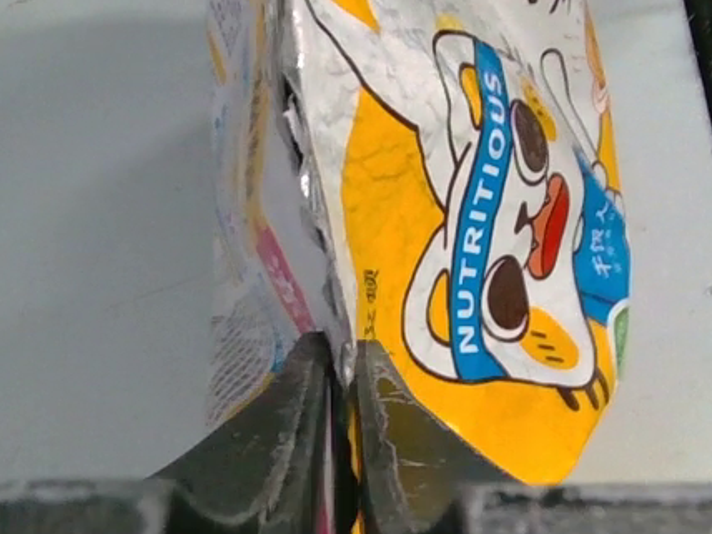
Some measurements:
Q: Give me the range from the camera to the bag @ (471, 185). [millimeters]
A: 198 millimeters
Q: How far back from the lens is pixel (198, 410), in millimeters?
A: 415 millimeters
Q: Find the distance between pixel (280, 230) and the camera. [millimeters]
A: 162 millimeters
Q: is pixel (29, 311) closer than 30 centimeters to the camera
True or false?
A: false
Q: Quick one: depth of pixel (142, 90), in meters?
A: 0.438 meters
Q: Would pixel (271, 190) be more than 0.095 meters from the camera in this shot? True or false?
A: true
